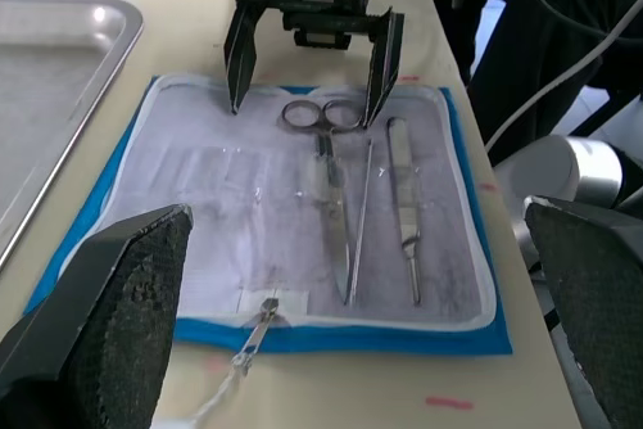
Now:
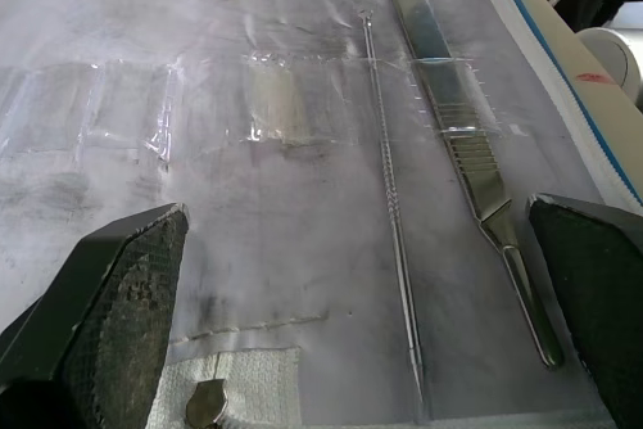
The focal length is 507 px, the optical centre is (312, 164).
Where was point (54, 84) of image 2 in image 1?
[205, 157]
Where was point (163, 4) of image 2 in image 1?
[261, 117]
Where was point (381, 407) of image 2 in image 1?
[340, 312]
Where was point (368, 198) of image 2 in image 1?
[352, 231]
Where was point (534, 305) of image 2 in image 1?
[416, 284]
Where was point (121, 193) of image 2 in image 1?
[235, 212]
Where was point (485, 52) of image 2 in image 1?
[430, 164]
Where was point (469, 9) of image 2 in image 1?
[429, 138]
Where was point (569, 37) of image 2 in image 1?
[483, 160]
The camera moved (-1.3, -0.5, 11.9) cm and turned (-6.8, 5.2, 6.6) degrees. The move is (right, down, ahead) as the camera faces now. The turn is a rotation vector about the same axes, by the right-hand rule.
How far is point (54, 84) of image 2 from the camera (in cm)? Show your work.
Match in image 1: (205, 157)
Lens distortion: small
Without the rotation = (205, 157) rotated by (6.8, -5.2, -6.6) degrees = (151, 111)
Parallax in x = 151 - 54 = 97 px
Pixels from centre = 151 - 312 = -161 px
Depth = (focal length * move right - pixels from centre * move ahead) / parallax = (507 * (-1.3) - (-161) * 11.9) / 97 = (-659.1 - (-1915.9)) / 97 = 1256.8 / 97 = 13.0 cm
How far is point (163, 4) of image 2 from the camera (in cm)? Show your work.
Match in image 1: (261, 117)
Lens distortion: small
Without the rotation = (261, 117) rotated by (6.8, -5.2, -6.6) degrees = (204, 63)
Parallax in y = 63 - 4 = 59 px
Pixels from centre = 63 - 164 = -101 px
Depth = (focal length * move down - pixels from centre * move ahead) / parallax = (507 * (-0.5) - (-101) * 11.9) / 59 = (-253.5 - (-1201.9)) / 59 = 948.4 / 59 = 16.1 cm
